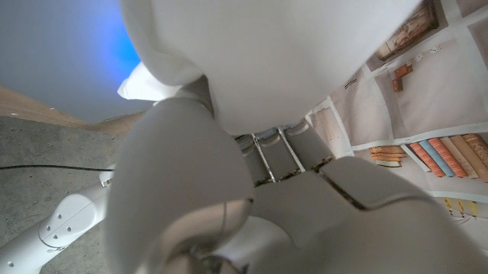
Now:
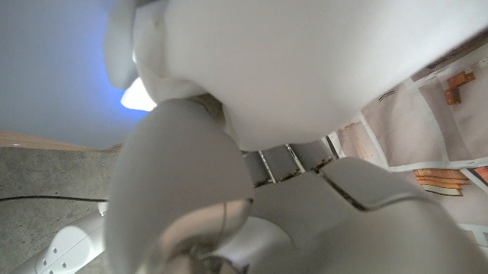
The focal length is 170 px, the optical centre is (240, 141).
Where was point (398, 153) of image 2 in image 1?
[358, 134]
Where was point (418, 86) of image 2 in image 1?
[374, 75]
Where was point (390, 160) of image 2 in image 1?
[352, 141]
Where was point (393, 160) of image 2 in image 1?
[354, 140]
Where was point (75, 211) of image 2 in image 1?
[55, 195]
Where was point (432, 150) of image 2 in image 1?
[383, 130]
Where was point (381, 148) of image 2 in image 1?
[345, 130]
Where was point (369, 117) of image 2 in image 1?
[337, 103]
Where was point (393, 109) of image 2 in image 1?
[355, 95]
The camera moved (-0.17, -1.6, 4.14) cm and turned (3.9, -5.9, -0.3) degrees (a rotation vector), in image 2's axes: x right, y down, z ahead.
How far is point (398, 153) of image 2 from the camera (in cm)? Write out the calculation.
In image 1: (358, 134)
Lens distortion: small
Without the rotation = (358, 134) rotated by (-3.9, 5.9, 0.3) degrees = (386, 146)
Shift in x = 386 − 398 = -12 px
Pixels from centre = 386 − 240 = 146 px
Depth = (focal length × move right − pixels from centre × move ahead) / shift = (170 × (-0.17) − 146 × 4.14) / (-12) = (-28.9 − 604.44) / (-12) = -633.34 / (-12) = 52.8 cm
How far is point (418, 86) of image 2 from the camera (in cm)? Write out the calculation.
In image 1: (374, 75)
Lens distortion: small, but non-square pixels can throw off triangulation
Estimated depth ≈ 43.1 cm
